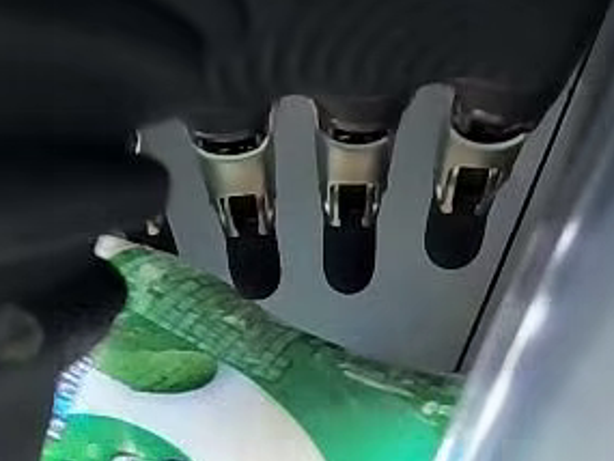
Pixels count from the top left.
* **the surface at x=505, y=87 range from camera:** 8.4 centimeters.
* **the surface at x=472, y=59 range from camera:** 7.7 centimeters.
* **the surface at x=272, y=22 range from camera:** 6.7 centimeters.
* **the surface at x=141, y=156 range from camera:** 6.7 centimeters.
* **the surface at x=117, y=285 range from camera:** 6.9 centimeters.
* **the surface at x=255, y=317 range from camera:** 14.7 centimeters.
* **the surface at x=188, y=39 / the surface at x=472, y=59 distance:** 3.1 centimeters.
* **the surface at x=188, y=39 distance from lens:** 6.3 centimeters.
